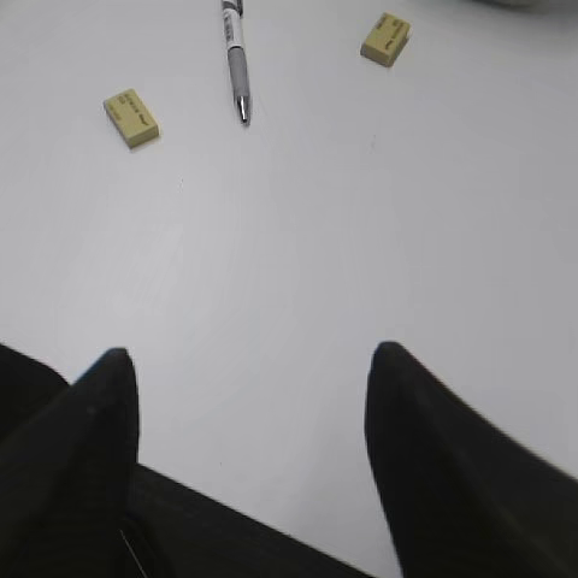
Input: how far the pen at x=237, y=41 from gripper fingers
Reply in plain English.
Output: The pen at x=237, y=41 lies roughly 32 cm from the fingertips.
Input: I need to center on the eraser at x=133, y=119. Shift left or right? Reply in plain English.
Output: The eraser at x=133, y=119 lies to the gripper's left.
Input: how far ahead of the gripper tips is the eraser at x=133, y=119 along its axis
Reply in plain English.
Output: The forward offset of the eraser at x=133, y=119 from the gripper's fingertips along the approach axis is 27 cm.
